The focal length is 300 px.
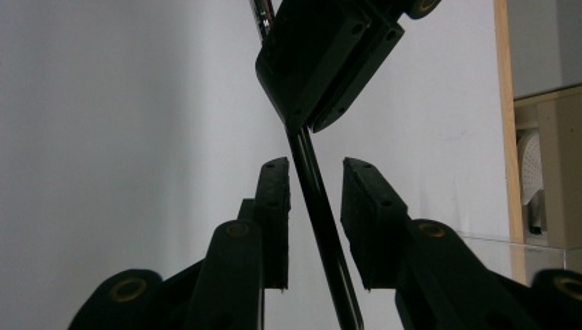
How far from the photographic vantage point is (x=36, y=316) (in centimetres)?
13.4

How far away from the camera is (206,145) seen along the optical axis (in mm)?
182

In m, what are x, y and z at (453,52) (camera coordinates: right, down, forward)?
(0.189, -0.129, 0.343)

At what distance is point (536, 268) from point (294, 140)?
235mm

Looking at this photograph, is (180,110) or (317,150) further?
(317,150)

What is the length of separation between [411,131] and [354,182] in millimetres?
225

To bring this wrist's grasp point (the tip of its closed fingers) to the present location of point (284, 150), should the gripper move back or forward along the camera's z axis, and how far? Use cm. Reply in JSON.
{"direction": "forward", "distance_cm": 9.9}

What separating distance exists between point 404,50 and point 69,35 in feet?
0.889

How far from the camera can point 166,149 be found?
0.170 m

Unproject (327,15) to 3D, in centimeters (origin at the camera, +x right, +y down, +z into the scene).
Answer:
(0.9, -3.5, 6.9)

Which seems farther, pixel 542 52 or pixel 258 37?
pixel 542 52

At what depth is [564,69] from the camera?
112.6 cm

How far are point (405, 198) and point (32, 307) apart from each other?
10.53 inches

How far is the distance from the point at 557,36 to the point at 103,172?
157.9cm

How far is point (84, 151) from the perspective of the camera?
14.9cm

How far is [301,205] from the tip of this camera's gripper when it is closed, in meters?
0.106

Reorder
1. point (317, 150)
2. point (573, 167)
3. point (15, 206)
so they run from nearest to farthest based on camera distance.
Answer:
point (15, 206) → point (317, 150) → point (573, 167)

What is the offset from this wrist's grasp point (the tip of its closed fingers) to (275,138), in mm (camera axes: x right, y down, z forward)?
(-19, -25, 96)

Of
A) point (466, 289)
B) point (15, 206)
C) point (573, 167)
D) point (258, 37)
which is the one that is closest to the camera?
point (466, 289)

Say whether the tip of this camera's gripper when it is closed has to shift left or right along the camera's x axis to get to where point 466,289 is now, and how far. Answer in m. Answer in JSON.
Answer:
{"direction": "right", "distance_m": 0.022}

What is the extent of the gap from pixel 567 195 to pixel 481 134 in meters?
1.153

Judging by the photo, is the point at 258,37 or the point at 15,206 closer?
the point at 15,206

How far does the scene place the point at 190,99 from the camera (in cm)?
17.9

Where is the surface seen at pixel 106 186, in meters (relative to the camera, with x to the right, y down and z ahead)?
(-0.094, 0.011, 0.152)

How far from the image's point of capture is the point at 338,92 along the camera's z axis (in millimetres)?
87

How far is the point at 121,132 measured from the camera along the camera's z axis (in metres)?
0.158

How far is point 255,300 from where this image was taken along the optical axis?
0.051 meters
